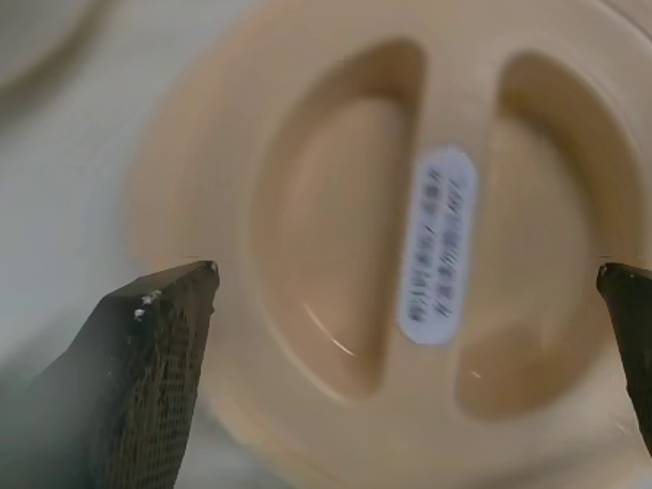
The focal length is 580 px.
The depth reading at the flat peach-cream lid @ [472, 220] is 0.114 metres.
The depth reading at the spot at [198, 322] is 0.093 metres.
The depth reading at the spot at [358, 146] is 0.125 metres.
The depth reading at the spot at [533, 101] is 0.117 metres.
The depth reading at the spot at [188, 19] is 0.150 metres.
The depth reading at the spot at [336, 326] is 0.124 metres.
